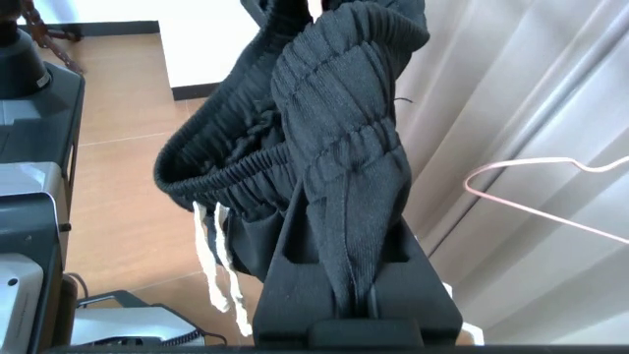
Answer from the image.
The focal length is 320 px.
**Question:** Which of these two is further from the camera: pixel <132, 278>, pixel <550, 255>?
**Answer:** Pixel <132, 278>

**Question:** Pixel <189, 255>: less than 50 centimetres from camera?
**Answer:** No

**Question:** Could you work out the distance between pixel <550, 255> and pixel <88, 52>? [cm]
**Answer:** ~234.1 centimetres

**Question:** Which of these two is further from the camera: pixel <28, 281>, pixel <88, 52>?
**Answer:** Pixel <88, 52>

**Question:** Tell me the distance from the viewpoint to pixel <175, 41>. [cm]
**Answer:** ~155.3 centimetres

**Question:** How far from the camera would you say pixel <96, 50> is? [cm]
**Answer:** ~181.6 centimetres

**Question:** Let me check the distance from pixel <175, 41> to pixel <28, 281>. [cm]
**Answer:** ~150.4 centimetres

